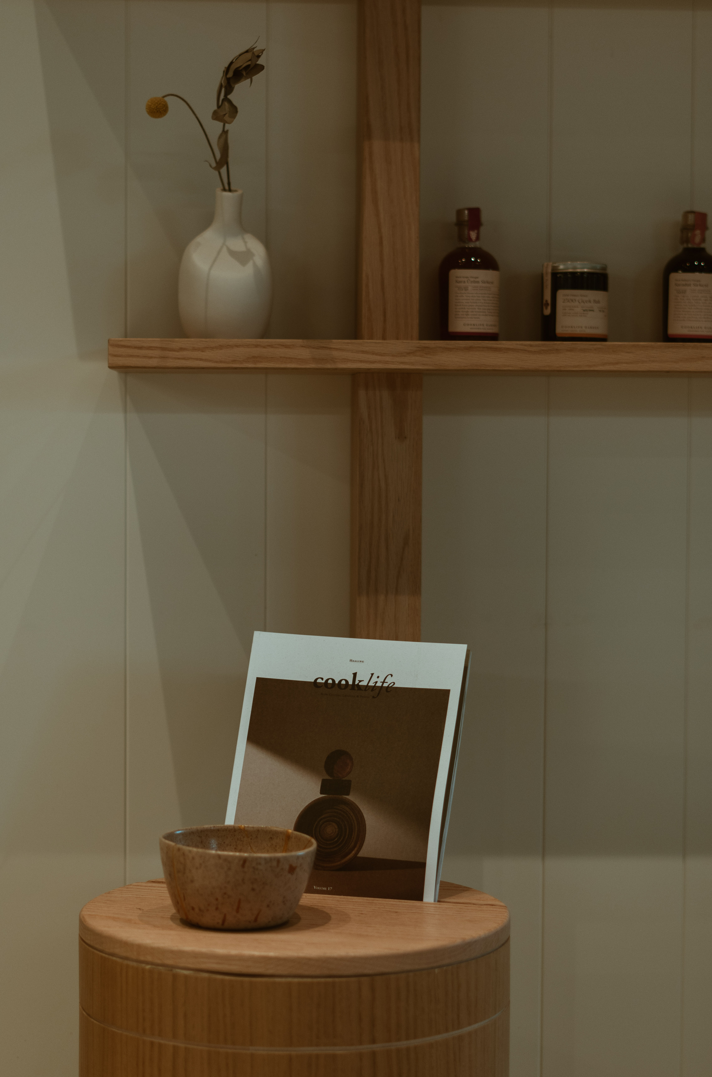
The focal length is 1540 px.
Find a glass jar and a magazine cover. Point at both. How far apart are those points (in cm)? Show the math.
Glass jar: pixel (575, 300), depth ≈ 169.0 cm
Magazine cover: pixel (353, 755), depth ≈ 156.7 cm
Offset in the image plane ≈ 53.9 cm
Depth offset = 169.0 − 156.7 = 12.3 cm
Distance = √(offset in the image plane² + depth offset²) = √(53.9² + 12.3²) = 55.3 cm
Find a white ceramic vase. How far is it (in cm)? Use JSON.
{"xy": [225, 278], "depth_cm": 164.7}
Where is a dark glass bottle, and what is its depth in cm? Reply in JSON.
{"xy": [469, 285], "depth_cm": 168.6}
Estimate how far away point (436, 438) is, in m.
1.791
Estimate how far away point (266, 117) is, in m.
1.767
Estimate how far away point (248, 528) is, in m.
1.784
